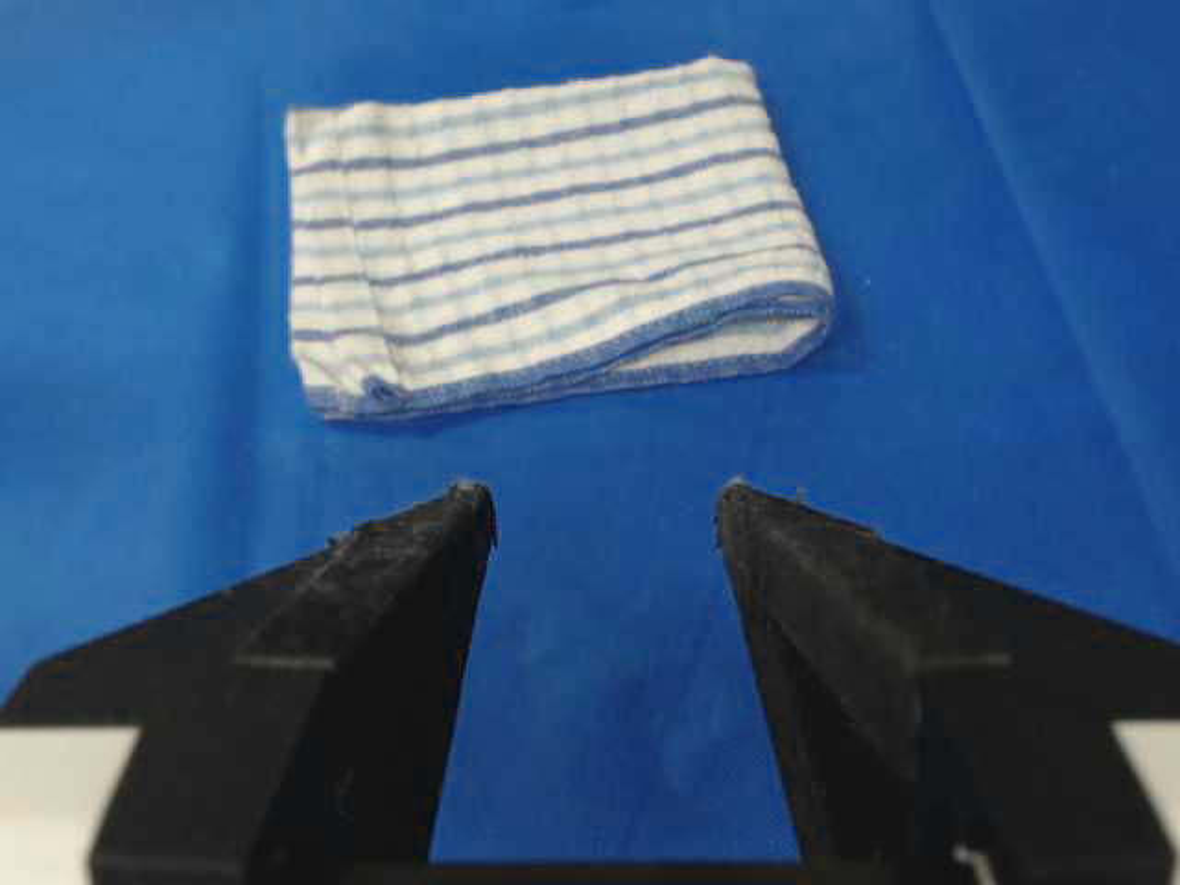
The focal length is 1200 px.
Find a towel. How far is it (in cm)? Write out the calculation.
Pixel: (555, 231)
Edge pixels: (292, 271), (803, 207)
Span in the image = √((803 − 292)² + (271 − 207)²) = 515 px
True span ≈ 18.2 cm
Depth = focal length × true span / span in the image = 1200 × 18.2 / 515 = 42.4 cm
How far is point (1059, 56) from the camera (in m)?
0.481
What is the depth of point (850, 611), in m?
0.100
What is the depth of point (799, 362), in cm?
40.5
